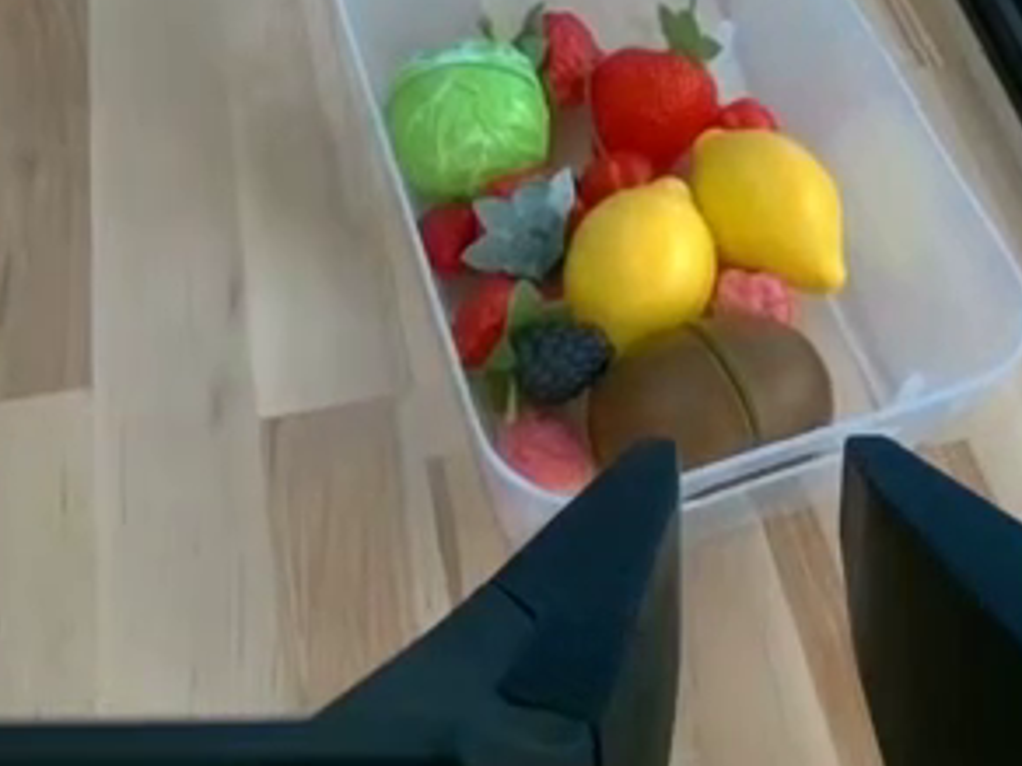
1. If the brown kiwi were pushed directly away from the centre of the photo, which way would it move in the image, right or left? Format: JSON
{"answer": "right"}
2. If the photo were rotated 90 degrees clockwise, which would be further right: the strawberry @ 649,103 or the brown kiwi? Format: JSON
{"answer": "the strawberry"}
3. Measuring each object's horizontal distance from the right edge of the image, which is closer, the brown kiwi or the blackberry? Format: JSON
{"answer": "the brown kiwi"}
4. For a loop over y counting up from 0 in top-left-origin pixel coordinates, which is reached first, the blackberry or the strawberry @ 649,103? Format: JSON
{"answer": "the strawberry"}
